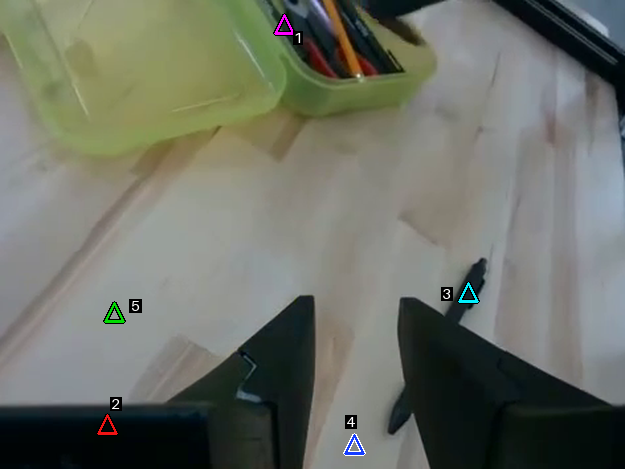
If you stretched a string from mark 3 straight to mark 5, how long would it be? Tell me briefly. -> Close to 21.2 cm.
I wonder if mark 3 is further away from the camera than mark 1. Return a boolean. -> false
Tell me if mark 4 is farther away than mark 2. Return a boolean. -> true
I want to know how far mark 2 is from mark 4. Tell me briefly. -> 20.1 cm
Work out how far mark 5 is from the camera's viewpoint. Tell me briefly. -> Somewhere near 19.8 cm.
